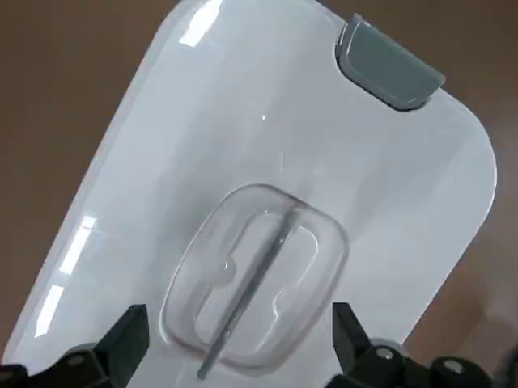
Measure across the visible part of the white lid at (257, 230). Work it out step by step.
Actual size ≈ 23.0 cm
Edges: (97, 150), (422, 313)
Size in pixels = √((422 - 97)² + (313 - 150)²) = 364 px
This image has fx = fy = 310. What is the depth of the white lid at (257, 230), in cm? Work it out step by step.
Distance from the camera = focal length · actual size / size in pixels = 310 · 23.0 / 364 = 19.6 cm
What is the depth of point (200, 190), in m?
0.179
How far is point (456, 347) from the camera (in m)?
0.231
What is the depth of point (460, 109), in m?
0.186
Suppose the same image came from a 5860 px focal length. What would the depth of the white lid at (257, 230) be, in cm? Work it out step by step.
Distance from the camera = focal length · actual size / size in pixels = 5860 · 23.0 / 364 = 370.3 cm
